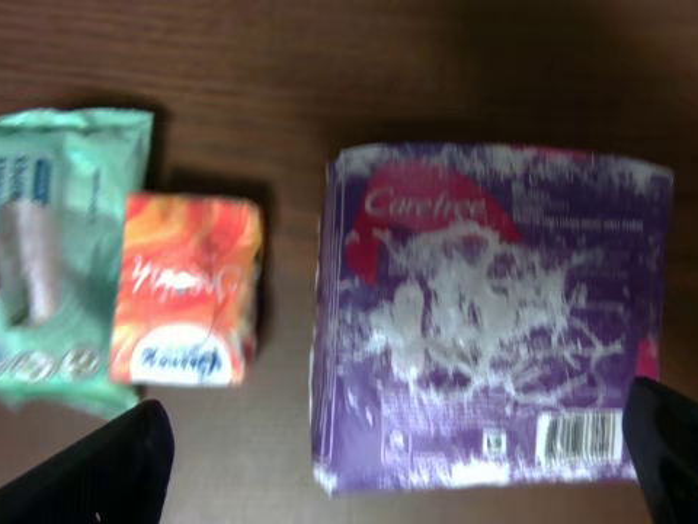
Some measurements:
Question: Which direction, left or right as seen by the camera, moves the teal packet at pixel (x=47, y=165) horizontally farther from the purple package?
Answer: left

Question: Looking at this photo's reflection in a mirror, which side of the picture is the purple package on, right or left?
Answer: left

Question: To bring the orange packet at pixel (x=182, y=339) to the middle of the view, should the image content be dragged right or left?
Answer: right

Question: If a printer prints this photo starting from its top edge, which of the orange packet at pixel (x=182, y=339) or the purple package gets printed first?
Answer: the purple package

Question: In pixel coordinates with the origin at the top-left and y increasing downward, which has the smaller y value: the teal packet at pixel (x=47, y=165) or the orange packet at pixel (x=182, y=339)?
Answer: the teal packet

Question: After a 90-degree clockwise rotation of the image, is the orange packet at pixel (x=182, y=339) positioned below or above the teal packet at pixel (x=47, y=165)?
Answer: below

